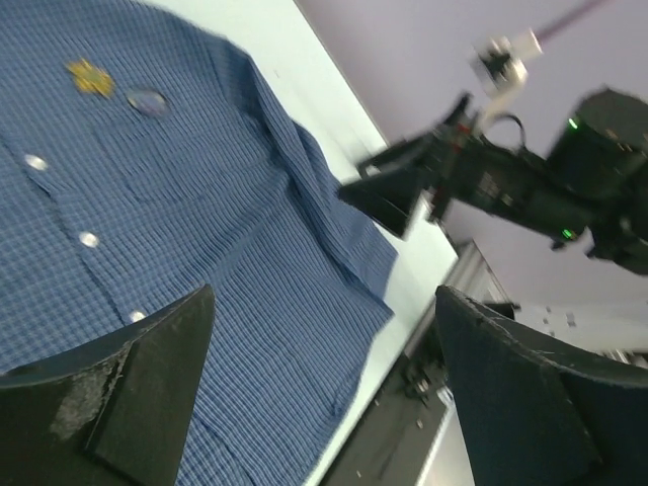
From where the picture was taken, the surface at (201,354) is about 13.7 centimetres away.
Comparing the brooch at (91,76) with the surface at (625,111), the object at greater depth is the brooch at (91,76).
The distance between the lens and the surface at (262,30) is 65.1 centimetres.
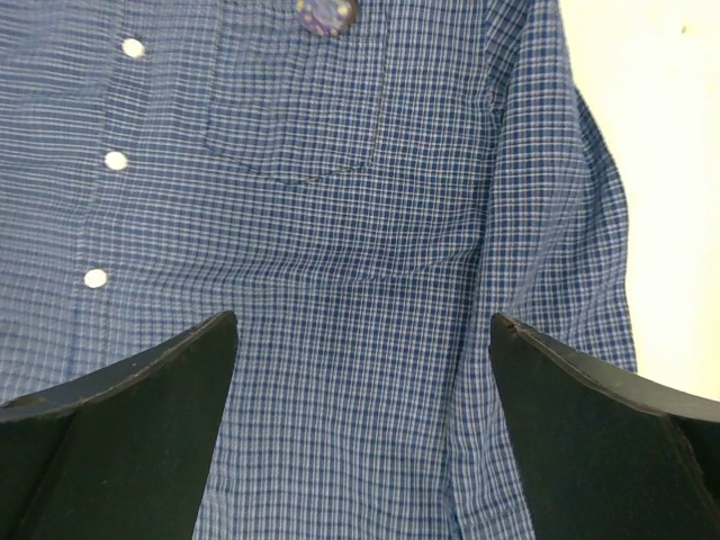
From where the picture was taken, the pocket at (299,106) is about 30.1 centimetres away.
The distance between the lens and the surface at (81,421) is 6.4 centimetres.
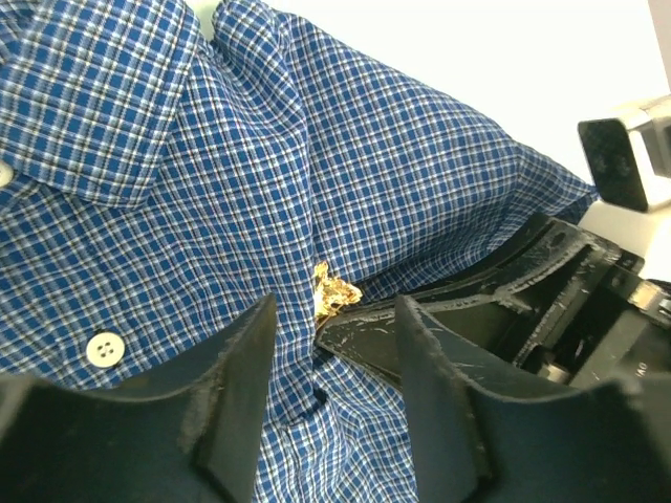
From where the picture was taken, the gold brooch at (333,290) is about 18.9 centimetres away.
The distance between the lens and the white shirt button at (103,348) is 15.3 centimetres.
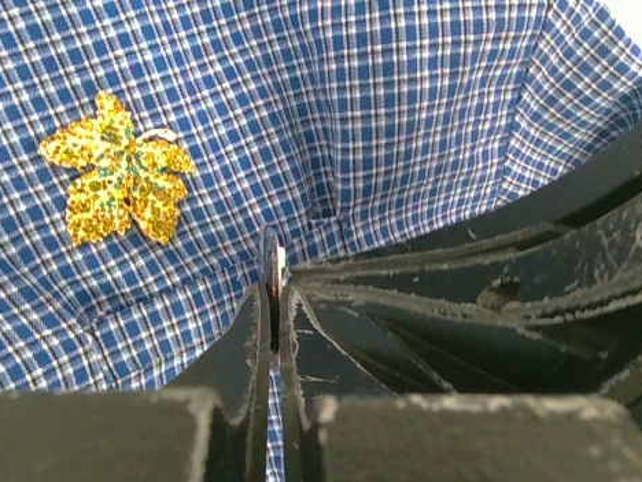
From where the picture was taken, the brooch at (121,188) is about 14.8 centimetres away.
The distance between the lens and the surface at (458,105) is 18.4 centimetres.
